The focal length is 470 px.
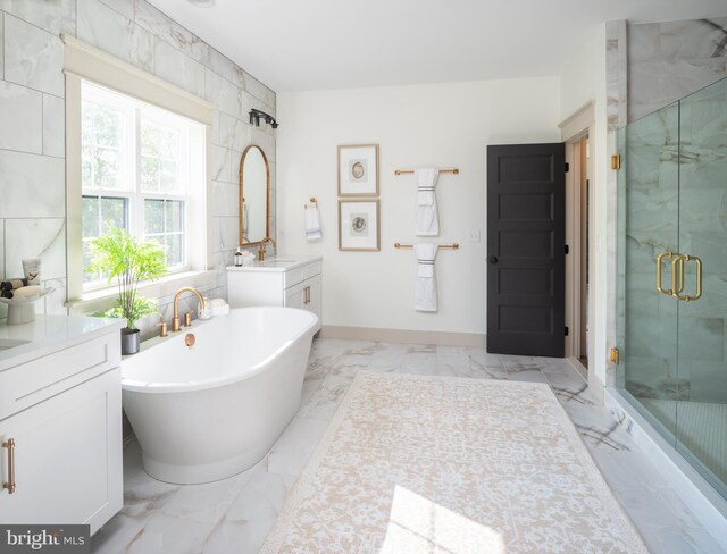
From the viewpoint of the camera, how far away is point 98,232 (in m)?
2.73

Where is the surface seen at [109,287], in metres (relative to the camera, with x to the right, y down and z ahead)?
(-1.52, 0.06, 2.82)

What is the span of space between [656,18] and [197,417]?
12.3ft

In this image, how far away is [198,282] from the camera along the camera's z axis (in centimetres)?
353

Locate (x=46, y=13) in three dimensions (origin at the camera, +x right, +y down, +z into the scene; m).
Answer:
(-1.48, -1.23, 2.20)

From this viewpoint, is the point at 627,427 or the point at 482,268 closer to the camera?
the point at 627,427

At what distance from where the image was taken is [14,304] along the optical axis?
6.03 ft

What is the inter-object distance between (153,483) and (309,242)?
126 inches

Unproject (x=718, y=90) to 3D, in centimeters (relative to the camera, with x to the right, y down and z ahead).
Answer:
(166, -87, 221)

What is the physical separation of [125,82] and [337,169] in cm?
249

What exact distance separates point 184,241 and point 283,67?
1.82m

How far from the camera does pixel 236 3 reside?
2984mm

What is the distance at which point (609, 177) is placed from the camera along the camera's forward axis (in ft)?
10.5

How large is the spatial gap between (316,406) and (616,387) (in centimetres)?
203

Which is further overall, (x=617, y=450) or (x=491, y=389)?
(x=491, y=389)

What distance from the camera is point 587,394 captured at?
3.44 meters

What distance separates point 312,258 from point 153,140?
196 cm

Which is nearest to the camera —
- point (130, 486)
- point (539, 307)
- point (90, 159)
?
point (130, 486)

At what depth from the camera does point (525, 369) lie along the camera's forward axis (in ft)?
13.2

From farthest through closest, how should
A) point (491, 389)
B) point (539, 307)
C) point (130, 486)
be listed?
point (539, 307), point (491, 389), point (130, 486)

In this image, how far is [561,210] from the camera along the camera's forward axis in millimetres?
4285

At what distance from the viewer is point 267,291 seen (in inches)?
155

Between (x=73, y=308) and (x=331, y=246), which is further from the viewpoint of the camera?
(x=331, y=246)
